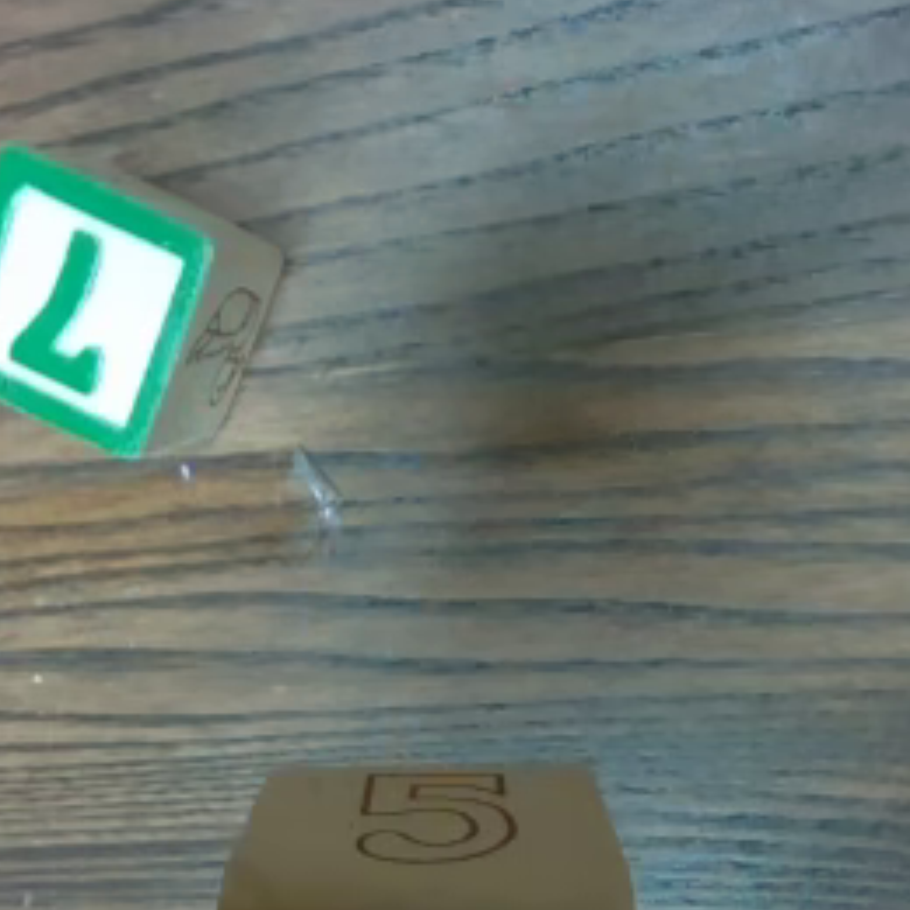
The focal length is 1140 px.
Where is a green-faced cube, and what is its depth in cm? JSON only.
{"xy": [113, 292], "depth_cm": 13.8}
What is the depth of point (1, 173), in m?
0.136
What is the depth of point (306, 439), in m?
0.170
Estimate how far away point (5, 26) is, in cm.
16.1
